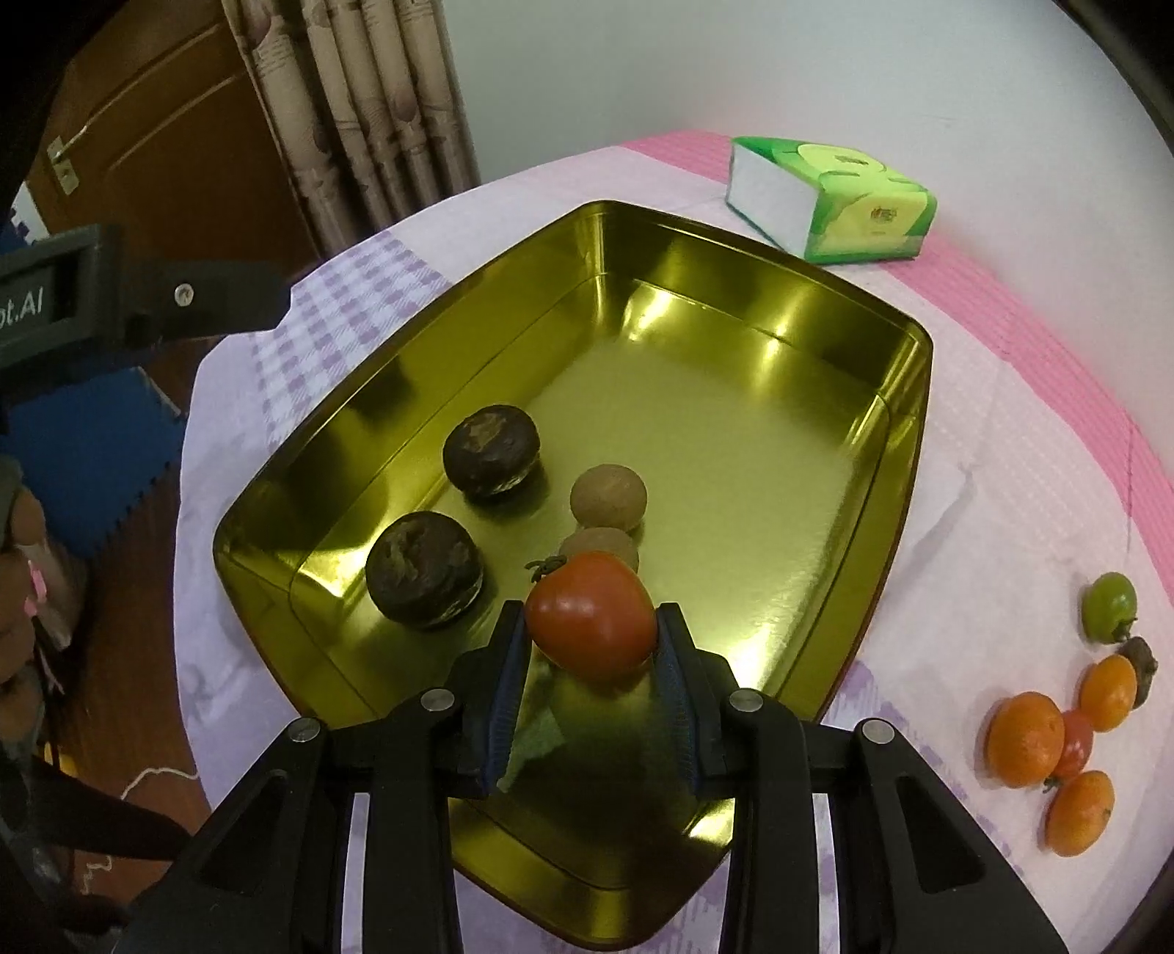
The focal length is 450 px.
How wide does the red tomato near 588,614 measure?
3 centimetres
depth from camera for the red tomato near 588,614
10 centimetres
